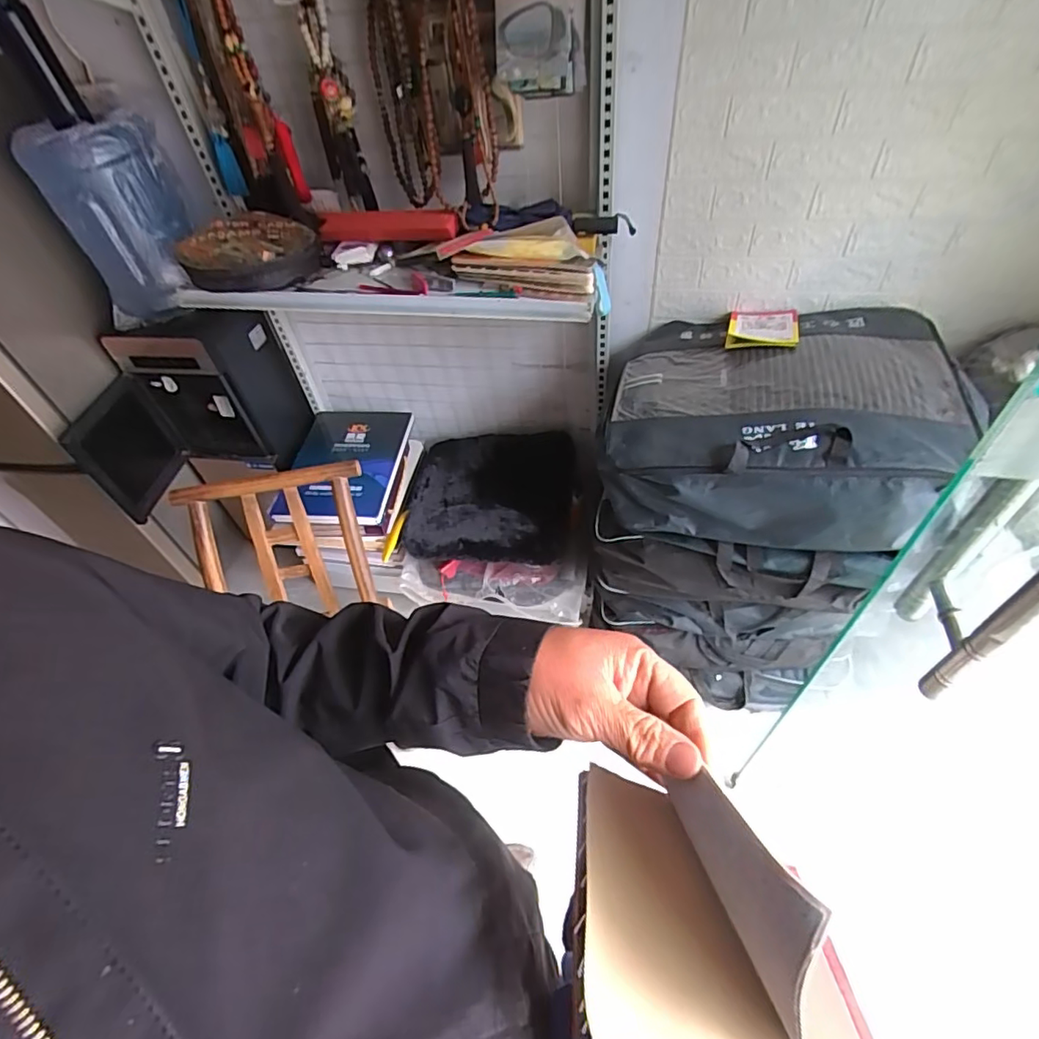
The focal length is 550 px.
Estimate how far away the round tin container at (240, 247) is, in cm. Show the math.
Endpoints: (175, 252), (322, 252)
True size: about 30.7 cm
Size in pixels = 322 - 175 = 147 px
Depth = focal length * true size / size in pixels = 550 * 30.7 / 147 = 114.9 cm
